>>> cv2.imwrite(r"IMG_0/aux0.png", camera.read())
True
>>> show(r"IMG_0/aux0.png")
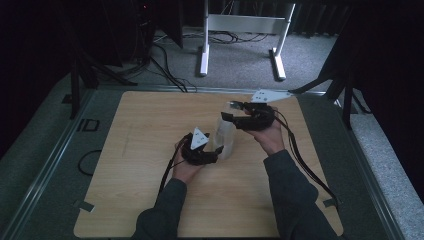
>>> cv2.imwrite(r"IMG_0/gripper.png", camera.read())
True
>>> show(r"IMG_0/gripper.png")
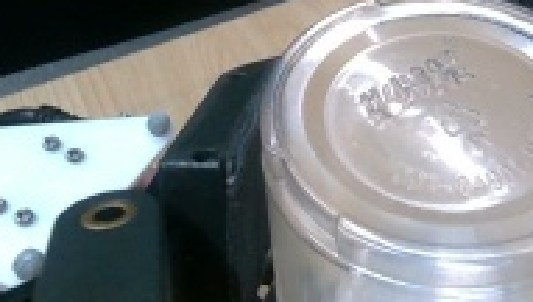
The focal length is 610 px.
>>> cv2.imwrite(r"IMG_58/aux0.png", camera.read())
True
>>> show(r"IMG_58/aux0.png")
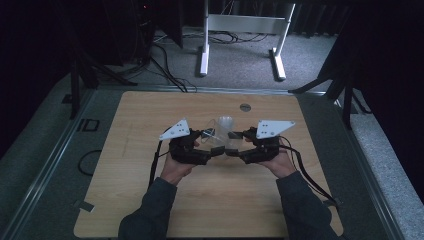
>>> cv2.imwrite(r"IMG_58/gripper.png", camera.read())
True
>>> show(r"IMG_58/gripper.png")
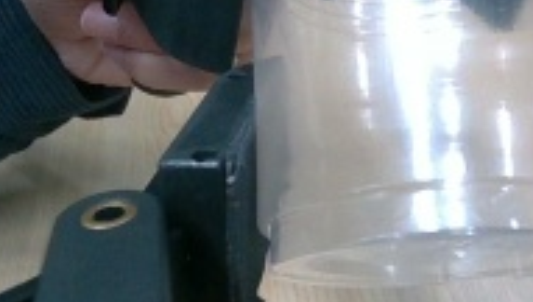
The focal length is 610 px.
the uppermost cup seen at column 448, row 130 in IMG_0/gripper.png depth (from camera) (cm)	8.4
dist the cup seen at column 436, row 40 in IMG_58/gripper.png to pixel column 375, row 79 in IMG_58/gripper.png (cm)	0.9
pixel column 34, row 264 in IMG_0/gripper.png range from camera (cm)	15.1
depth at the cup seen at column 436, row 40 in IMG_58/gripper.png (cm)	7.1
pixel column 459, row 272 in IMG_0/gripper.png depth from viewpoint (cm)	7.3
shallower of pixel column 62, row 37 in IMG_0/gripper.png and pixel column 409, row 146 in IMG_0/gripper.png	pixel column 409, row 146 in IMG_0/gripper.png
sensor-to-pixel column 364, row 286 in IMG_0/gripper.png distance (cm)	7.9
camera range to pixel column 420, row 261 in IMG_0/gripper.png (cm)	7.3
